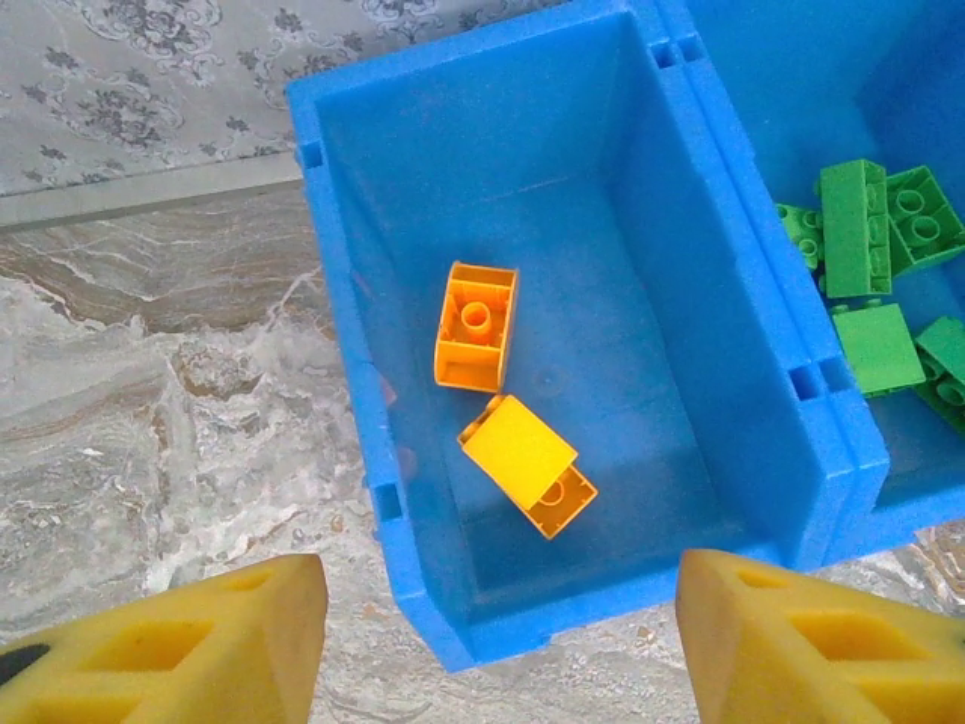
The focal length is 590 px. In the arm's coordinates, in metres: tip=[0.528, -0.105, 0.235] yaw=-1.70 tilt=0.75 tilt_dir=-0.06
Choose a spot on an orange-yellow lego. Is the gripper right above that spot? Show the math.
Orange-yellow lego: at (474, 335)
Going straight down, the gripper lands at: (526, 560)
Gap right in the picture ~ -0.022 m
Gap up in the picture ~ 0.101 m
Picture right, in the arm's axes = (cos(yaw), sin(yaw)) = (cos(-1.70), sin(-1.70)) = (-0.129, -0.992)
Picture up, in the arm's axes = (-sin(yaw), cos(yaw)) = (0.992, -0.129)
Move = gap right * picture right + gap up * picture up = -0.022 * (-0.129, -0.992) + 0.101 * (0.992, -0.129) = (0.103, 0.009) m
Goal = tip + move = (0.528, -0.105) + (0.103, 0.009) = (0.631, -0.096) m
Length of the move = sqrt(0.103**2 + 0.009**2) = 0.103 m
Lined up (within 0.02 m)? 0.103 >= 0.02, so no
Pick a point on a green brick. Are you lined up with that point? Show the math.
Green brick: at (852, 187)
Going straight down, the gripper lands at: (526, 560)
Gap right in the picture ~ 0.157 m
Gap up in the picture ~ 0.167 m
Picture right, in the arm's axes = (cos(yaw), sin(yaw)) = (cos(-1.70), sin(-1.70)) = (-0.129, -0.992)
Picture up, in the arm's axes = (-sin(yaw), cos(yaw)) = (0.992, -0.129)
Move = gap right * picture right + gap up * picture up = 0.157 * (-0.129, -0.992) + 0.167 * (0.992, -0.129) = (0.145, -0.177) m
Goal = tip + move = (0.528, -0.105) + (0.145, -0.177) = (0.673, -0.282) m
Length of the move = sqrt(0.145**2 + (-0.177)**2) = 0.229 m
Lined up (within 0.02 m)? 0.229 >= 0.02, so no
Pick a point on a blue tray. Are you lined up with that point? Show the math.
Blue tray: at (545, 144)
Going straight down, the gripper lands at: (526, 560)
Gap right in the picture ~ 0.013 m
Gap up in the picture ~ 0.200 m
Picture right, in the arm's axes = (cos(yaw), sin(yaw)) = (cos(-1.70), sin(-1.70)) = (-0.129, -0.992)
Picture up, in the arm's axes = (-sin(yaw), cos(yaw)) = (0.992, -0.129)
Move = gap right * picture right + gap up * picture up = 0.013 * (-0.129, -0.992) + 0.200 * (0.992, -0.129) = (0.197, -0.039) m
Goal = tip + move = (0.528, -0.105) + (0.197, -0.039) = (0.725, -0.144) m
Length of the move = sqrt(0.197**2 + (-0.039)**2) = 0.201 m
Lined up (within 0.02 m)? 0.201 >= 0.02, so no
